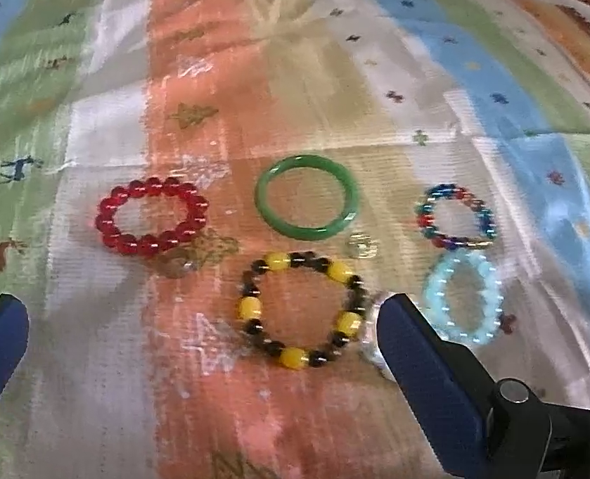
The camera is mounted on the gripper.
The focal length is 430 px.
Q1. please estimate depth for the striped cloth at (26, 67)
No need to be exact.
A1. 360 mm

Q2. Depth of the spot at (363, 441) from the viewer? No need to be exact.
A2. 221 mm

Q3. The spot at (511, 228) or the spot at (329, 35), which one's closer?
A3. The spot at (511, 228)

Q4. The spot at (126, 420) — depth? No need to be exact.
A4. 200 mm

